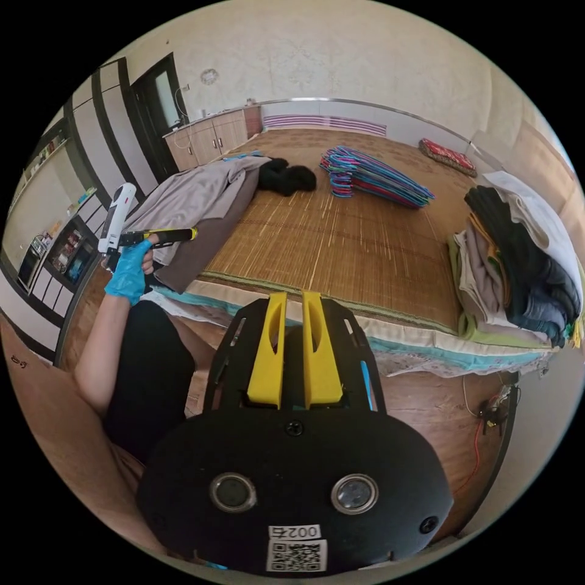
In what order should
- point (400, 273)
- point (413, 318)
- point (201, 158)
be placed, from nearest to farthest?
point (413, 318) < point (400, 273) < point (201, 158)

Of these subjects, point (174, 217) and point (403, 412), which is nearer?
point (174, 217)

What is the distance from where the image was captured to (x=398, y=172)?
17.51 inches

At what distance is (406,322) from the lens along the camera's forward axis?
305 mm

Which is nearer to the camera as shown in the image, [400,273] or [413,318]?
[413,318]

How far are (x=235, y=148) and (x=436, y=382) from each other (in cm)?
228.1

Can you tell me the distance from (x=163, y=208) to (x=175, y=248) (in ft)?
1.192

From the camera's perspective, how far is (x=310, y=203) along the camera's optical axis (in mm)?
516

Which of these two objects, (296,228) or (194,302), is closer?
(194,302)

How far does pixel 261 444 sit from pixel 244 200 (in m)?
0.601

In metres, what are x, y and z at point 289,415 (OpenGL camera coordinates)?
(-0.002, -0.040, -0.047)

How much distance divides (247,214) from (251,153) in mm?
712

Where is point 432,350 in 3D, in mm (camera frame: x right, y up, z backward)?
(299, -125, -286)

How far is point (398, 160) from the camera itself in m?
0.838

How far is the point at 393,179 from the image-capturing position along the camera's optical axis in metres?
0.434

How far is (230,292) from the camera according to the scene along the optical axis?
13.77 inches

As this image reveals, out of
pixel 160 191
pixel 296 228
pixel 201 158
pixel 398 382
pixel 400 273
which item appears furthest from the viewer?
pixel 201 158

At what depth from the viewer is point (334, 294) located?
340 millimetres

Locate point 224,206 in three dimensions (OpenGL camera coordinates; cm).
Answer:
(-22.1, 27.2, -46.7)

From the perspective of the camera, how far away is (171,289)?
363mm

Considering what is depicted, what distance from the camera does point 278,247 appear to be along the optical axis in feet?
1.360

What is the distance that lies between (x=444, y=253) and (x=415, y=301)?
255 mm

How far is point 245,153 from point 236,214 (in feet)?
3.030
